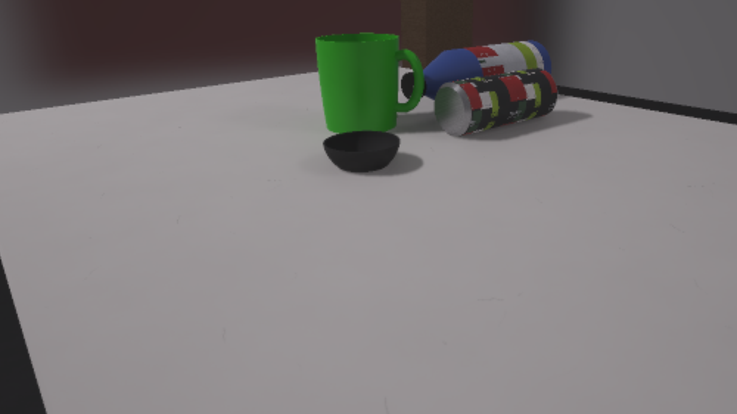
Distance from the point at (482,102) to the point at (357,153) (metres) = 0.151
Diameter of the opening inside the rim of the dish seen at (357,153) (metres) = 0.061
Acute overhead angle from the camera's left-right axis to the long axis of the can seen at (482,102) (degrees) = 33
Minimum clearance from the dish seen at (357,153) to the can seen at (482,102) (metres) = 0.077
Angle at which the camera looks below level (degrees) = 23
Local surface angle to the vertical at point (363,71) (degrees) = 2
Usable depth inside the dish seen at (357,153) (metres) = 0.018
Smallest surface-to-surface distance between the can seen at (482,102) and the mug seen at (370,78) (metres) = 0.014
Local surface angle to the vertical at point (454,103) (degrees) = 1
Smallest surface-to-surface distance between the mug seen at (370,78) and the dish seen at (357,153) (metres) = 0.058
